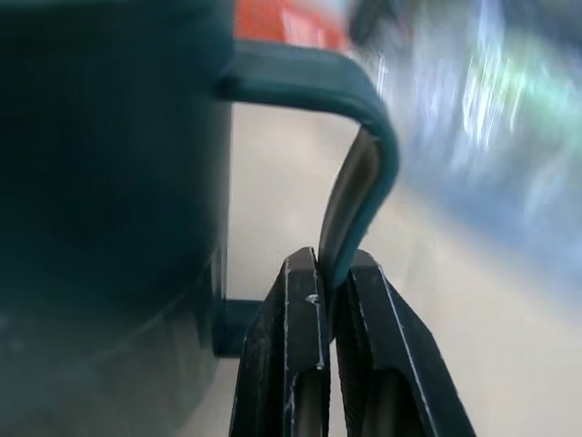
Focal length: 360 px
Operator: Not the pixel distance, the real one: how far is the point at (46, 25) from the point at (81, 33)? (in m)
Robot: 0.005 metres
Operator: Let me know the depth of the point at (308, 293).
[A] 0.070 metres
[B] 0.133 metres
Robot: [A]
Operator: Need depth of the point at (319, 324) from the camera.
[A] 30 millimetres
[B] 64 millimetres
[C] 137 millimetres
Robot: [B]
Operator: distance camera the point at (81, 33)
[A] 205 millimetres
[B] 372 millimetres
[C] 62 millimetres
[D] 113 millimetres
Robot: [C]
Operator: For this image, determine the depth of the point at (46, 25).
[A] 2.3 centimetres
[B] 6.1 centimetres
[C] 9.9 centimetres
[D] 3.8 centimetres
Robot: [B]
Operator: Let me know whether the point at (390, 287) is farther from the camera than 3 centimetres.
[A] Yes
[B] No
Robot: [A]
